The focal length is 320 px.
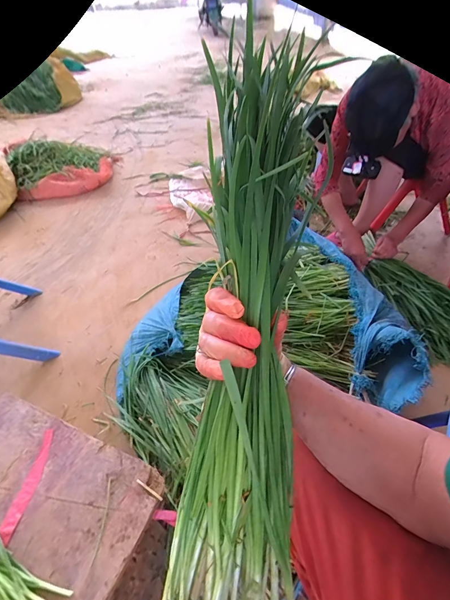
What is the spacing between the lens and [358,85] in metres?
0.841

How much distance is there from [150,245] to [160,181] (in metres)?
0.610

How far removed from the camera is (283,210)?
1.010 ft

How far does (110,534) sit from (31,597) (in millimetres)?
97

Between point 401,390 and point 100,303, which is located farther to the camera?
point 100,303

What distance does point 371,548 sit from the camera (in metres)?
0.321

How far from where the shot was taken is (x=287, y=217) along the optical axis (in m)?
0.317

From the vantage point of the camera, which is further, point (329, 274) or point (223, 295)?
point (329, 274)

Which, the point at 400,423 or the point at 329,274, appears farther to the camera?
the point at 329,274

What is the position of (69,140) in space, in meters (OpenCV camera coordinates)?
(-1.118, -1.150, 2.405)

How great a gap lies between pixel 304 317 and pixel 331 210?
0.531m

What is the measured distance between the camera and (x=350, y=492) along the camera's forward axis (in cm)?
34.5

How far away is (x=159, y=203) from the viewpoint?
1656 mm

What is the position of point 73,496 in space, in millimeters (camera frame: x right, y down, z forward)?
(-215, 281, 457)

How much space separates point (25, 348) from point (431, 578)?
99.5 cm

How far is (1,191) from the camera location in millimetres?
1560

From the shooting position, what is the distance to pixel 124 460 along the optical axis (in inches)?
19.19

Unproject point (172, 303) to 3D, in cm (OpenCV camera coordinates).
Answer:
(-16.9, 1.4, 105.8)

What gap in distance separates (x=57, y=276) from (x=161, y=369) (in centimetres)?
69.8

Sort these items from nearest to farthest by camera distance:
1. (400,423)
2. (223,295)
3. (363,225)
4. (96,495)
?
(223,295) → (400,423) → (96,495) → (363,225)

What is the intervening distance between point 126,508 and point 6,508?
6.62 inches

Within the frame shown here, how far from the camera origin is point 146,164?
1990 millimetres

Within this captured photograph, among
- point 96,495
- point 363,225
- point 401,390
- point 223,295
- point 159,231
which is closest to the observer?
point 223,295
